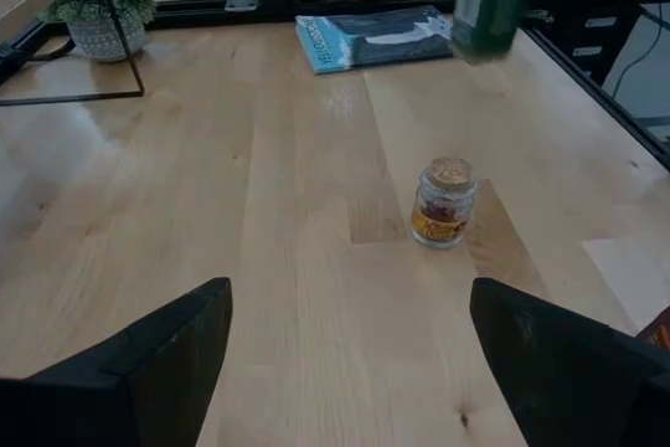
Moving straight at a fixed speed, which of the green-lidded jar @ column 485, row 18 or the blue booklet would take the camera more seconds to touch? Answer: the blue booklet
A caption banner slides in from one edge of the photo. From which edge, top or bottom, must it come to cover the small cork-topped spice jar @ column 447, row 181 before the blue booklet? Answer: bottom
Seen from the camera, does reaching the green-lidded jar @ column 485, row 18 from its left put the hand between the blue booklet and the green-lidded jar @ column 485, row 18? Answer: yes
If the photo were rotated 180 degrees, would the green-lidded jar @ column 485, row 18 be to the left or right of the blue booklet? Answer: left
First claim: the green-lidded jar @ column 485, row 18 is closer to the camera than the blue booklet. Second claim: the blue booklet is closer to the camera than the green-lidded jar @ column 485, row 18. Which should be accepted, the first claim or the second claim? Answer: the first claim
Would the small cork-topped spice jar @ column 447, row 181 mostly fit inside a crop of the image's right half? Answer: yes
